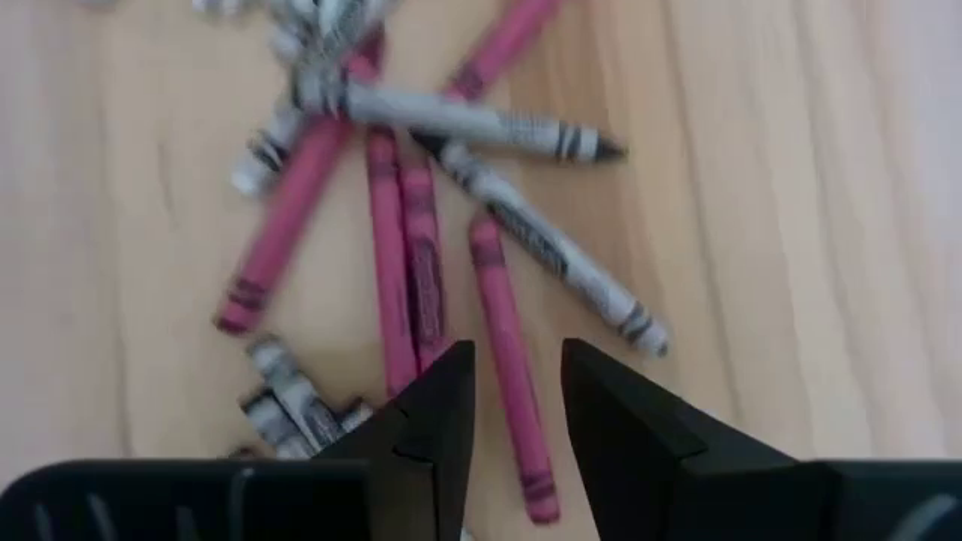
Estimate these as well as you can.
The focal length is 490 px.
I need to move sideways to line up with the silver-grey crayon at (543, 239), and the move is 7 mm right.
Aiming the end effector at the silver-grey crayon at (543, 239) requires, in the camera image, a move up.
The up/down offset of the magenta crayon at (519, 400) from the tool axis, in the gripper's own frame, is 20 mm down.
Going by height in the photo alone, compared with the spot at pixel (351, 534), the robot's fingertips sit higher.
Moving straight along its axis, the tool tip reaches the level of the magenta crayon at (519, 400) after 12 mm.
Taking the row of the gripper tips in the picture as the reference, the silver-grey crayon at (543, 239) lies above it.
